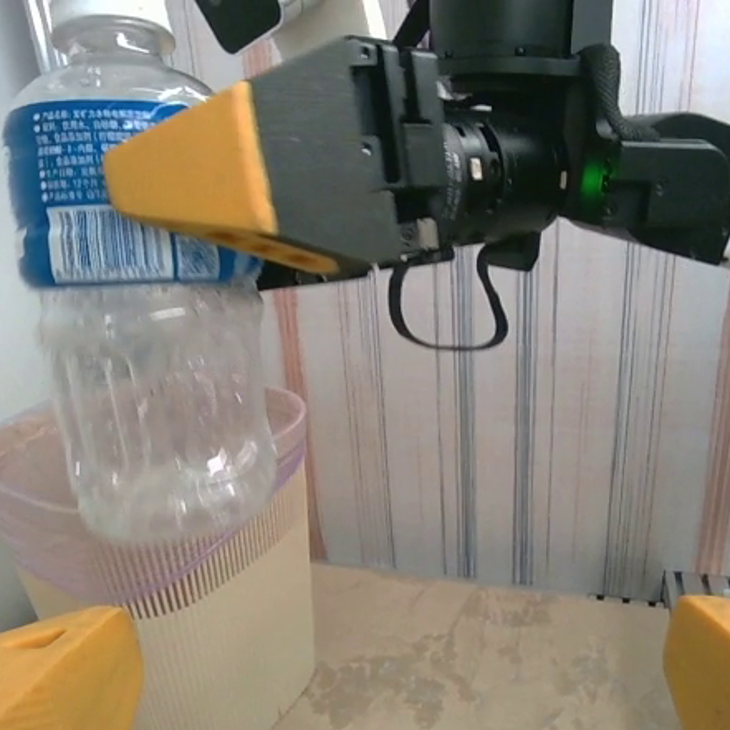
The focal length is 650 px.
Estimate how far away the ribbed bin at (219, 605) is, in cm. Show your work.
True size ≈ 24.2 cm
Opposite edges: (34, 602), (310, 582)
Size in pixels = √((310 − 34)² + (602 − 582)²) = 277 px
Depth = focal length × true size / size in pixels = 650 × 24.2 / 277 = 56.8 cm
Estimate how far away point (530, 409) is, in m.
0.777
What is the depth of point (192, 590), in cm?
49.5
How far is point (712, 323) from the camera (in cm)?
68.3
